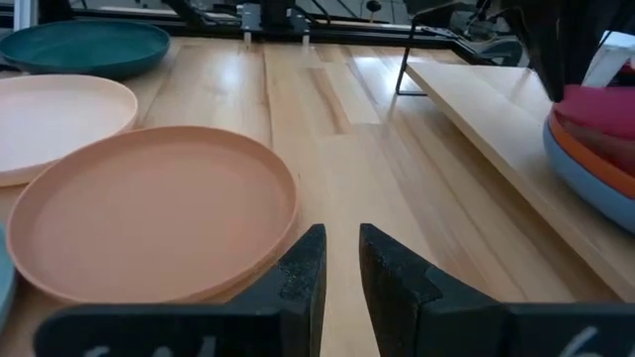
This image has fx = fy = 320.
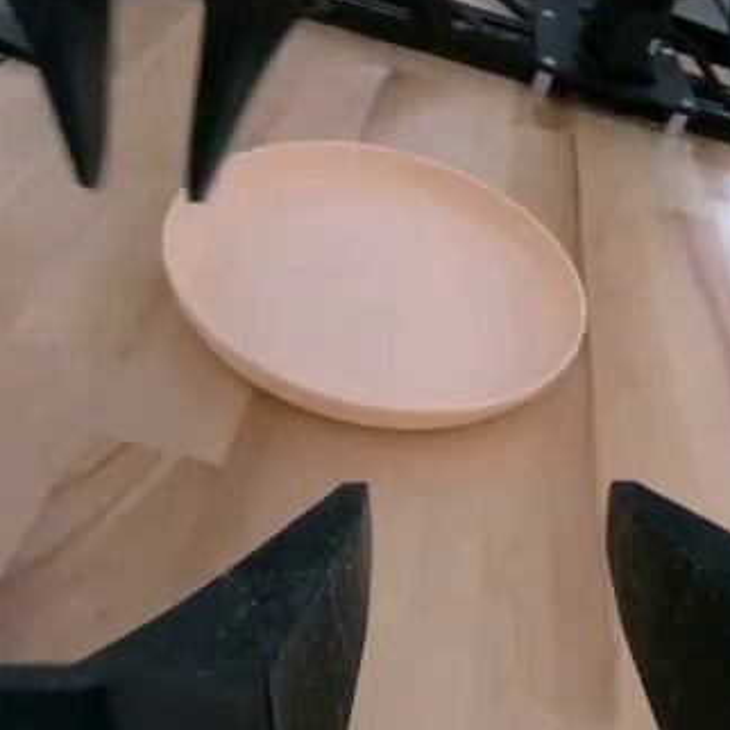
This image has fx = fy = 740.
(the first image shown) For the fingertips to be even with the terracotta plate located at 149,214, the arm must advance 12cm.
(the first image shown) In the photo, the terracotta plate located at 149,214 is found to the left of the gripper.
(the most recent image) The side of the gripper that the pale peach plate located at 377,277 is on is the left.
